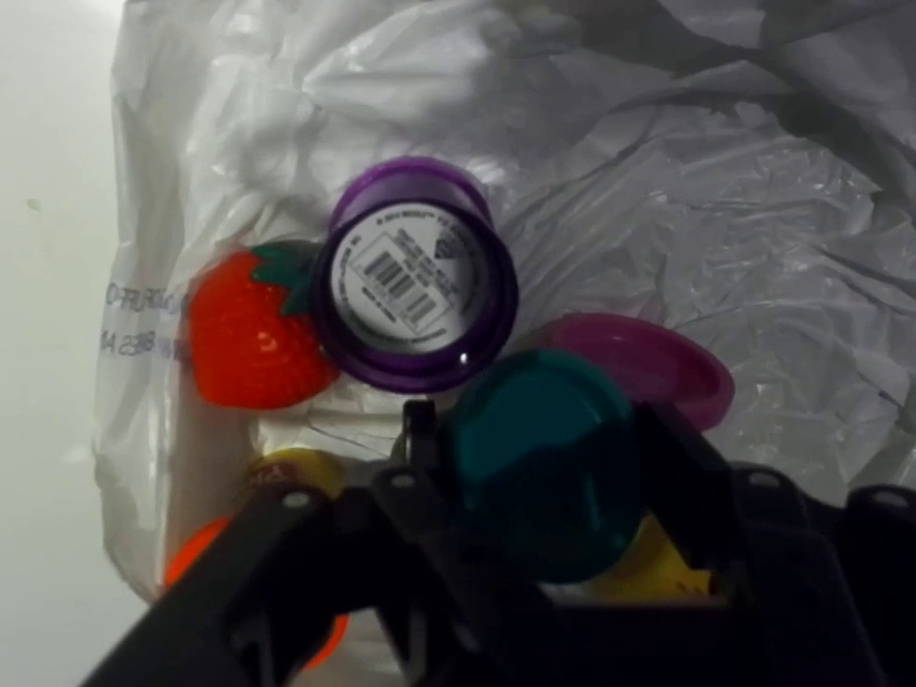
How wide should I open the fingers to get around the teal tub located at (549, 448)? Use cm. Round it.
Answer:
4cm
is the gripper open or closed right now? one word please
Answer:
open
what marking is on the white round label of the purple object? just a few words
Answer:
a barcode with small print
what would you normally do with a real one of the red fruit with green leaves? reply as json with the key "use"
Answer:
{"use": "eating"}
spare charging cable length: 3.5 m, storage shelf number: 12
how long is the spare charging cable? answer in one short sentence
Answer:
the spare charging cable is 3.5 m long.
